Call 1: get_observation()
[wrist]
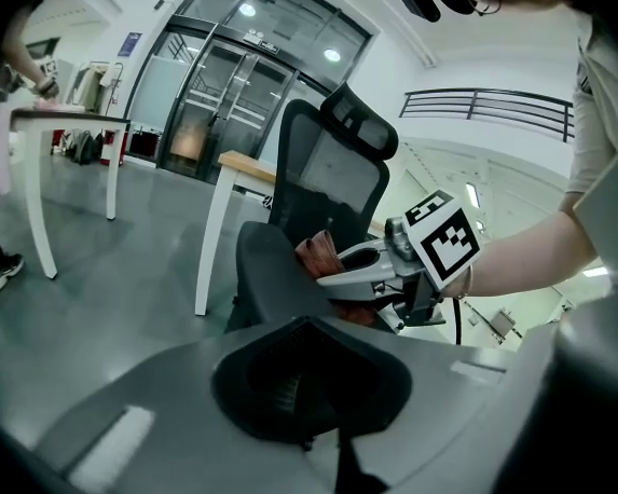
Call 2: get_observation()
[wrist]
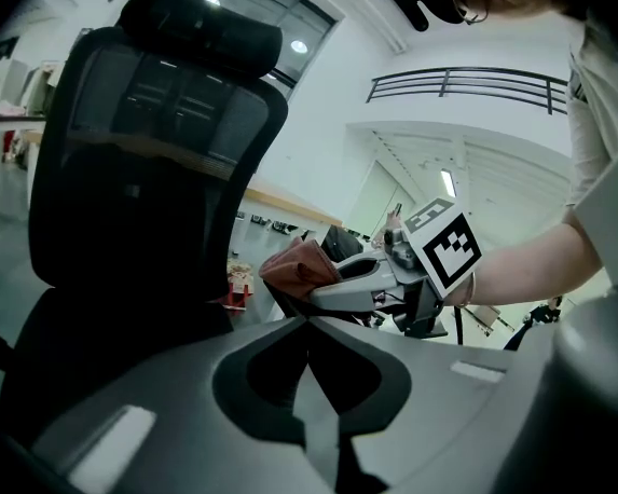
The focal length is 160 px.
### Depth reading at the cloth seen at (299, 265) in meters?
around 0.19m

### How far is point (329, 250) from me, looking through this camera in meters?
around 1.15m

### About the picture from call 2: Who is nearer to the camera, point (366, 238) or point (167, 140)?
point (167, 140)

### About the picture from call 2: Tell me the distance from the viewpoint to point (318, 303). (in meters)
around 0.19m

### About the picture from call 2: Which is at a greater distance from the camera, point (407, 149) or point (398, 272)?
point (407, 149)

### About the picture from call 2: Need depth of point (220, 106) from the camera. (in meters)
around 0.23m

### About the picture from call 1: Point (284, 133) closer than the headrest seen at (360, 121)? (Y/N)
Y

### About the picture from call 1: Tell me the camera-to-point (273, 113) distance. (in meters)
around 2.23m

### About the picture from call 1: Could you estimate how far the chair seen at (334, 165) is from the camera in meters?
around 0.49m

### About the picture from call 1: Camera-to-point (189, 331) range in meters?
around 0.60m

